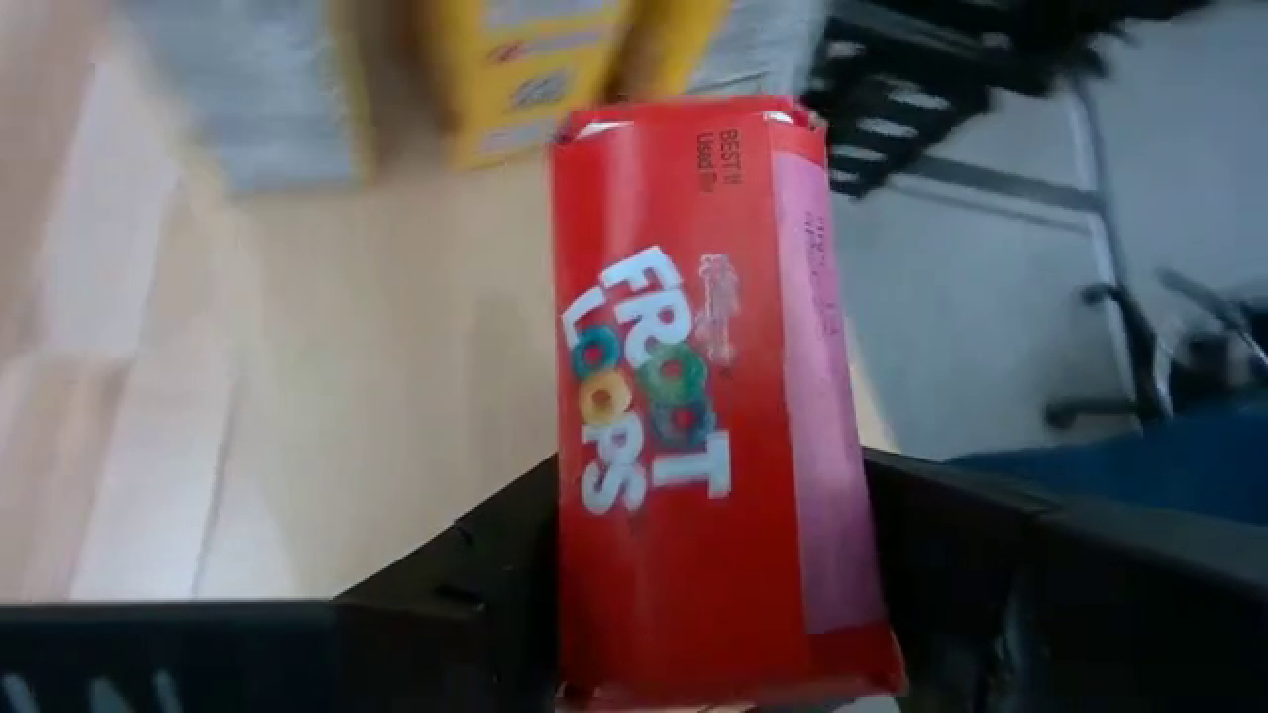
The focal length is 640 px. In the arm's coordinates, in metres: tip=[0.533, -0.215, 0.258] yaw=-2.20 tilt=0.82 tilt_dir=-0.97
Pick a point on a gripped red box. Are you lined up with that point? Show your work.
Gripped red box: at (706, 377)
Going straight down, the gripper lands at: (699, 473)
Error right in the image: about -0.014 m
Error up in the image: about 0.004 m
Image right, in the arm's axes = (cos(yaw), sin(yaw)) = (cos(-2.20), sin(-2.20)) = (-0.589, -0.808)
Image up, in the arm's axes = (-sin(yaw), cos(yaw)) = (0.808, -0.589)
Move = error right * image right + error up * image up = -0.014 * (-0.589, -0.808) + 0.004 * (0.808, -0.589) = (0.011, 0.009) m
New position = tip + move = (0.533, -0.215) + (0.011, 0.009) = (0.544, -0.206) m
Distance to move = sqrt(0.011^2 + 0.009^2) = 0.014 m
Lined up (within 0.02 m)? 0.014 < 0.02, so yes
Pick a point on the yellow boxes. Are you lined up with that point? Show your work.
Yellow boxes: at (535, 72)
Going straight down, the gripper lands at: (699, 473)
Error right in the image: about -0.029 m
Error up in the image: about 0.120 m
Image right, in the arm's axes = (cos(yaw), sin(yaw)) = (cos(-2.20), sin(-2.20)) = (-0.589, -0.808)
Image up, in the arm's axes = (-sin(yaw), cos(yaw)) = (0.808, -0.589)
Move = error right * image right + error up * image up = -0.029 * (-0.589, -0.808) + 0.120 * (0.808, -0.589) = (0.114, -0.047) m
New position = tip + move = (0.533, -0.215) + (0.114, -0.047) = (0.647, -0.262) m
Distance to move = sqrt(0.114^2 + (-0.047)^2) = 0.123 m
Lined up (within 0.02 m)? 0.123 >= 0.02, so no
